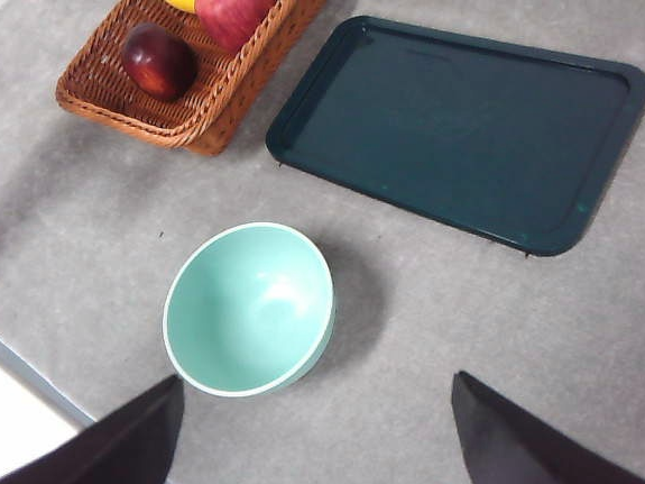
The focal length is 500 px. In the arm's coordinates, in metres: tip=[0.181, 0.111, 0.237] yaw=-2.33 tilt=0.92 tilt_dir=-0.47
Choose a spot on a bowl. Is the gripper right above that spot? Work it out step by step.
Bowl: at (249, 300)
Where the gripper would land: (439, 482)
Offset right in the image ≈ -0.121 m
Offset up in the image ≈ 0.123 m
Image right, in the arm's axes = (cos(yaw), sin(yaw)) = (cos(-2.33), sin(-2.33)) = (-0.688, -0.725)
Image up, in the arm's axes = (-sin(yaw), cos(yaw)) = (0.725, -0.688)
Move = offset right × image right + offset up × image up = -0.121 × (-0.688, -0.725) + 0.123 × (0.725, -0.688) = (0.172, 0.003) m
New position = tip + move = (0.181, 0.111) + (0.172, 0.003) = (0.353, 0.114) m
Length of the move = √(0.172² + 0.003²) = 0.172 m
Lined up (within 0.02 m)? 0.172 ≥ 0.02, so no
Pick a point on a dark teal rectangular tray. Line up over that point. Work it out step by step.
Dark teal rectangular tray: at (494, 139)
Where the gripper would land: (439, 482)
Offset right in the image ≈ 0.066 m
Offset up in the image ≈ 0.235 m
Image right, in the arm's axes = (cos(yaw), sin(yaw)) = (cos(-2.33), sin(-2.33)) = (-0.688, -0.725)
Image up, in the arm's axes = (-sin(yaw), cos(yaw)) = (0.725, -0.688)
Move = offset right × image right + offset up × image up = 0.066 × (-0.688, -0.725) + 0.235 × (0.725, -0.688) = (0.125, -0.210) m
New position = tip + move = (0.181, 0.111) + (0.125, -0.210) = (0.306, -0.099) m
Length of the move = √(0.125² + (-0.210)²) = 0.244 m
Lined up before moving (within 0.02 m)? 0.244 ≥ 0.02, so no
